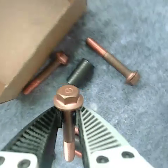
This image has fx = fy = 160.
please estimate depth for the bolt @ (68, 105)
Maybe 11.4 cm.

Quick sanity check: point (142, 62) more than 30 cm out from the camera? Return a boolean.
False

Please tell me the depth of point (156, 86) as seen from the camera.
Around 19.2 cm.

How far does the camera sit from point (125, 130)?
Roughly 19.9 cm.

